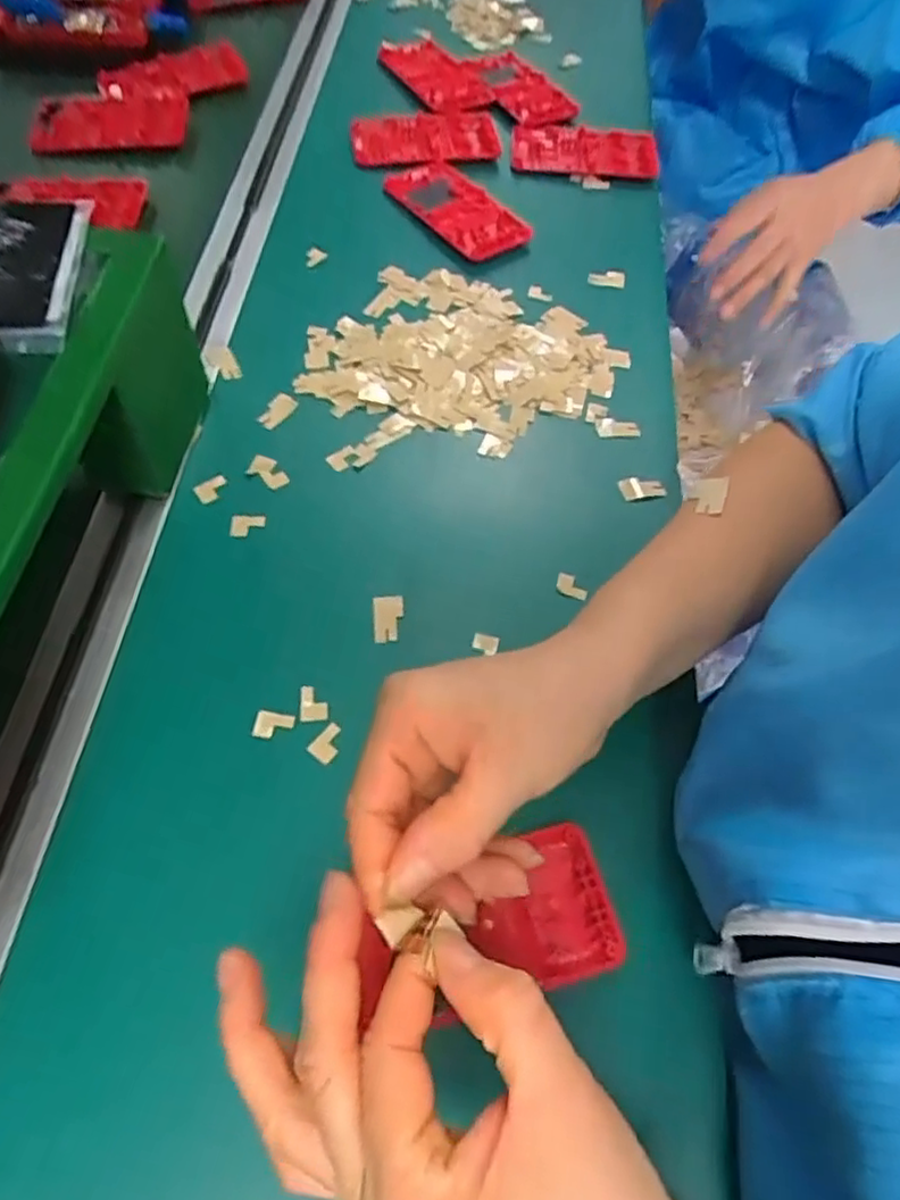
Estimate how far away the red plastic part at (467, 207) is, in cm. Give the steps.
Edges: (405, 169), (509, 252)
True size ≈ 10.5 cm
Size in the image = √((509 − 405)² + (252 − 169)²) = 133 px
Focal length ≈ 730 px
Depth = focal length × true size / size in the image = 730 × 10.5 / 133 = 57.6 cm
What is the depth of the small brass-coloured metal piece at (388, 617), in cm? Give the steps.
Edges: (387, 595), (389, 643)
True size ≈ 2.6 cm
Size in the image = √((389 − 387)² + (643 − 595)²) = 48 px
Depth = focal length × true size / size in the image = 730 × 2.6 / 48 = 39.5 cm
